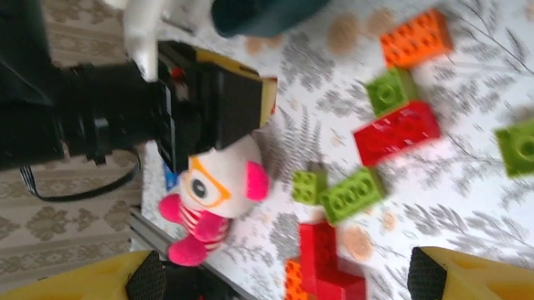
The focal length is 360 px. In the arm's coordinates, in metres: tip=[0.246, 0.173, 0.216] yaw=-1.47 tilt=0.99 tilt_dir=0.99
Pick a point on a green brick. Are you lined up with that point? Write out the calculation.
Green brick: pixel (362, 188)
Where the gripper would land if lowered straight down: (530, 204)
Error right in the picture ~ -0.125 m
Error up in the picture ~ 0.008 m
Picture right, in the arm's axes = (cos(yaw), sin(yaw)) = (cos(-1.47), sin(-1.47)) = (0.101, -0.995)
Picture up, in the arm's axes = (-sin(yaw), cos(yaw)) = (0.995, 0.101)
Move = error right * picture right + error up * picture up = -0.125 * (0.101, -0.995) + 0.008 * (0.995, 0.101) = (-0.005, 0.125) m
Target = tip + move = (0.246, 0.173) + (-0.005, 0.125) = (0.241, 0.298) m
Distance to move = sqrt((-0.005)**2 + 0.125**2) = 0.125 m
Lined up (within 0.02 m)? 0.125 >= 0.02, so no
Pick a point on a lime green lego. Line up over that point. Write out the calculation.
Lime green lego: pixel (532, 144)
Where the gripper would land if lowered straight down: (530, 204)
Error right in the picture ~ 0.010 m
Error up in the picture ~ 0.037 m
Picture right, in the arm's axes = (cos(yaw), sin(yaw)) = (cos(-1.47), sin(-1.47)) = (0.101, -0.995)
Picture up, in the arm's axes = (-sin(yaw), cos(yaw)) = (0.995, 0.101)
Move = error right * picture right + error up * picture up = 0.010 * (0.101, -0.995) + 0.037 * (0.995, 0.101) = (0.038, -0.006) m
Target = tip + move = (0.246, 0.173) + (0.038, -0.006) = (0.284, 0.167) m
Distance to move = sqrt(0.038**2 + (-0.006)**2) = 0.038 m
Lined up before moving (within 0.02 m)? 0.038 >= 0.02, so no
